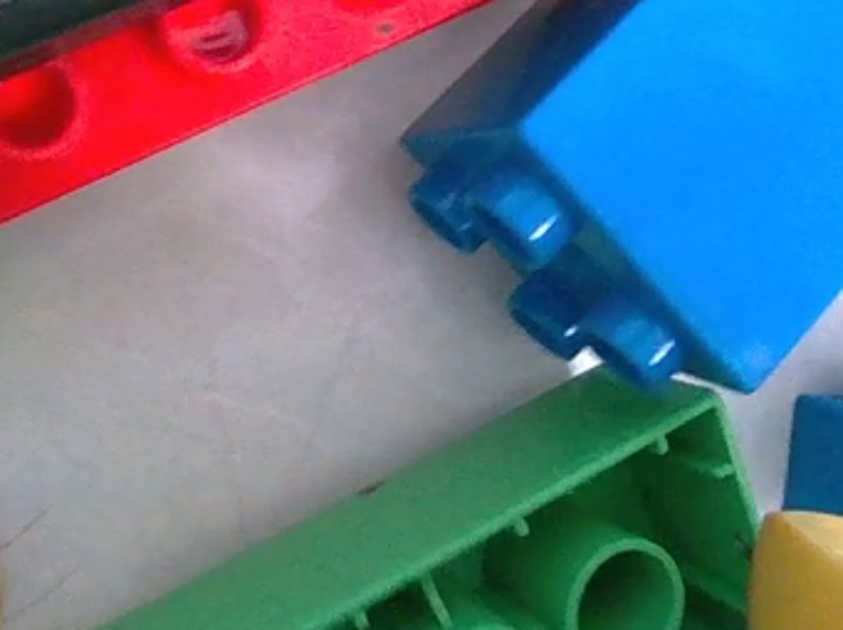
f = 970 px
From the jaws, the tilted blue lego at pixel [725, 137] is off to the right as seen in the photo.
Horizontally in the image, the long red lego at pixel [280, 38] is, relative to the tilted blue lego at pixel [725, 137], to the left.
